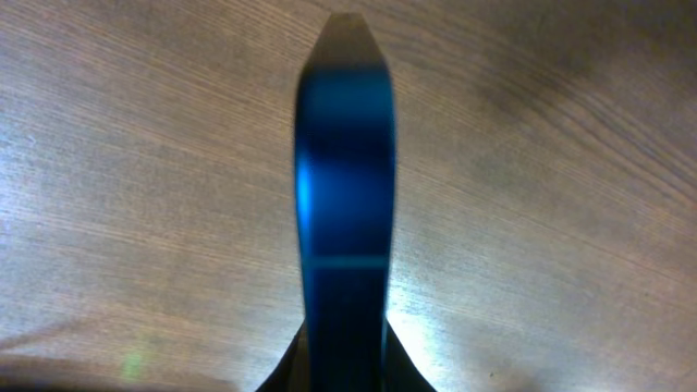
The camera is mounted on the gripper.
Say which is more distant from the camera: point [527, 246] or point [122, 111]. Point [527, 246] sits farther back.
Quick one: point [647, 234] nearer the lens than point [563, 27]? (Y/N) N
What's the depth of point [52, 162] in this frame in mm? About 198 millimetres from the camera.
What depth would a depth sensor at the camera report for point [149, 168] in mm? Point [149, 168] sits about 211 millimetres away.
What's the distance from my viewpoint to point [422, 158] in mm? The depth is 248 millimetres.
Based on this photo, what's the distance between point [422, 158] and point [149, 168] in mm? Roughly 175 millimetres in a straight line.
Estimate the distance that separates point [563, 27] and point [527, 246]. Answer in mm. roughly 171 millimetres
